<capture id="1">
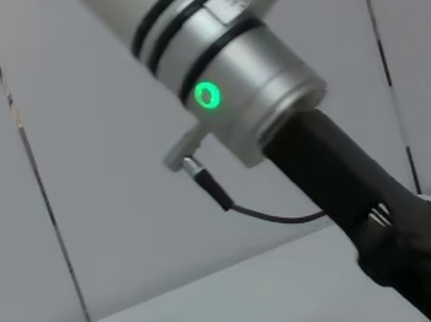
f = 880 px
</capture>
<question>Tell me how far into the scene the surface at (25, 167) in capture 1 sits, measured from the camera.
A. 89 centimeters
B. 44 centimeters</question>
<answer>A.</answer>
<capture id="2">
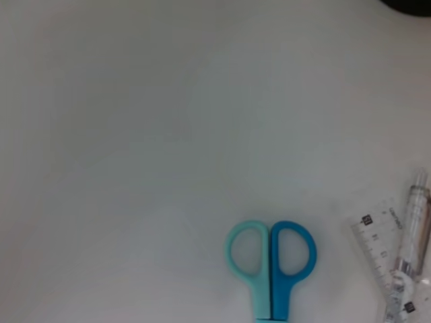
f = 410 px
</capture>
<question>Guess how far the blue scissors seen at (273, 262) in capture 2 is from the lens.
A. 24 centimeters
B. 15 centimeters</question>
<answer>A.</answer>
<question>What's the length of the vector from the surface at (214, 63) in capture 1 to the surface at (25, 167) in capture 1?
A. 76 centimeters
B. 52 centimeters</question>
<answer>B.</answer>
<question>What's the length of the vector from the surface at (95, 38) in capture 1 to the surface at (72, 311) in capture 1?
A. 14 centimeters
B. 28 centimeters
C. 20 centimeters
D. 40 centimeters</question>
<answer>B.</answer>
